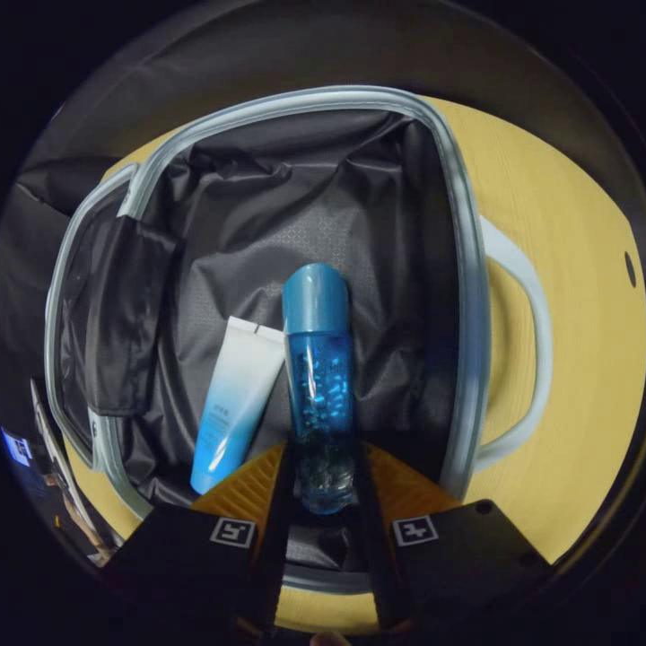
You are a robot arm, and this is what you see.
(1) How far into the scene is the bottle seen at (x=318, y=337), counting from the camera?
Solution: Around 14.0 centimeters.
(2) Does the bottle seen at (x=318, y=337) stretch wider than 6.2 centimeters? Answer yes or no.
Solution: No.
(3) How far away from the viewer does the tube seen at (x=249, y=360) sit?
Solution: Around 16.7 centimeters.
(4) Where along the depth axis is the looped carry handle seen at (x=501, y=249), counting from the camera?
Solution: Around 12.6 centimeters.
